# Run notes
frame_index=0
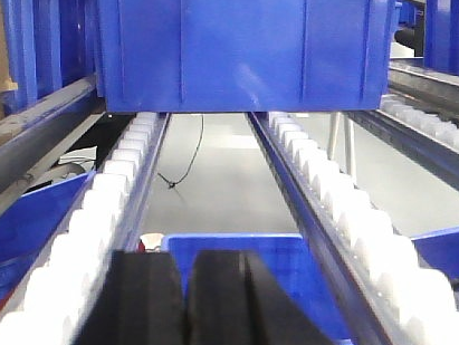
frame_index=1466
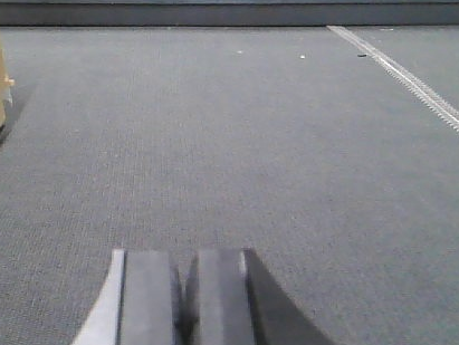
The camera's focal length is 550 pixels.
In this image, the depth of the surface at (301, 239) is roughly 15 inches.
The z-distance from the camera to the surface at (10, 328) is 12 inches.
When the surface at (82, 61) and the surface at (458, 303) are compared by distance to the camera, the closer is the surface at (458, 303).
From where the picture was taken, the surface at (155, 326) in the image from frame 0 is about 3 inches away.
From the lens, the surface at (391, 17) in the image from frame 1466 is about 39 inches away.
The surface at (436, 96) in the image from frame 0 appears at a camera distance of 29 inches.
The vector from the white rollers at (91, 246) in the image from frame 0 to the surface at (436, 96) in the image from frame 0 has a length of 23 inches.
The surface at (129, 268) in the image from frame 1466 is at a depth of 4 inches.
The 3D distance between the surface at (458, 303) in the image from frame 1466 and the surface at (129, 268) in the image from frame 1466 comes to 12 inches.
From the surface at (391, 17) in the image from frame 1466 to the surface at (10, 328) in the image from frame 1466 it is 34 inches.
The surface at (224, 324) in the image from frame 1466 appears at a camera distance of 3 inches.
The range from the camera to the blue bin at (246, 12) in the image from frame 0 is 24 inches.
